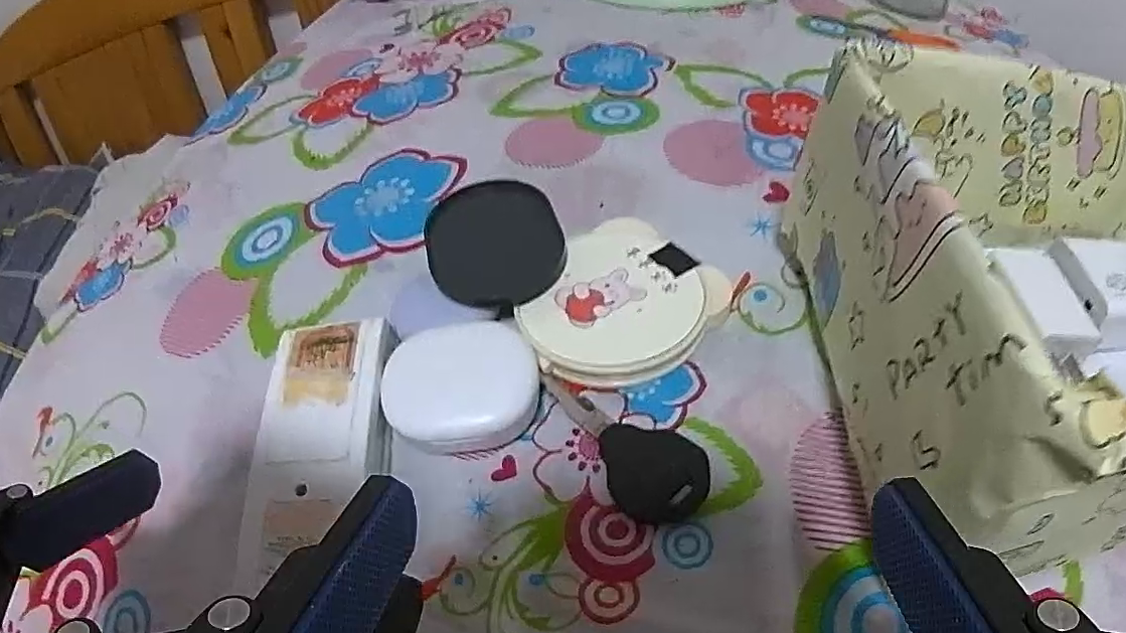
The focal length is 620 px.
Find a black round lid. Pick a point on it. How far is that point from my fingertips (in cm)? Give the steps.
Where the fingertips would meet: pixel (646, 485), depth ≈ 12.9 cm
Black round lid: pixel (497, 250), depth ≈ 24.1 cm
Ahead = object depth - fingertip depth = 24.1 - 12.9 = 11.2 cm
Right of the fingertips ≈ -5.8 cm
Down from the fingertips ≈ -6.2 cm
Distance = √(ahead² + right² + down²) = √(11.2² + (-5.8)² + (-6.2)²) = 14.1 cm
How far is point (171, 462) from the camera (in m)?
0.187
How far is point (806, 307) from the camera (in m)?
0.240
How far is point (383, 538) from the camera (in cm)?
9.8
